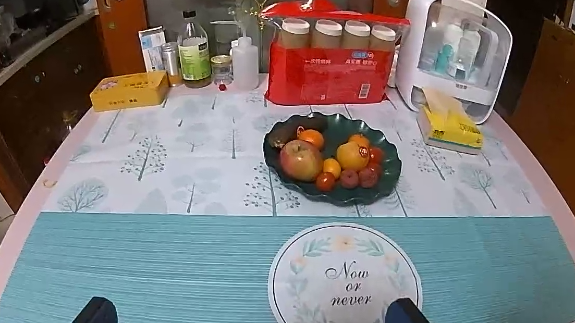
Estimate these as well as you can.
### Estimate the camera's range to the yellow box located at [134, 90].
27.0 inches

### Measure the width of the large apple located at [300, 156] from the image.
2.6 inches

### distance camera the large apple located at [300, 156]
18.6 inches

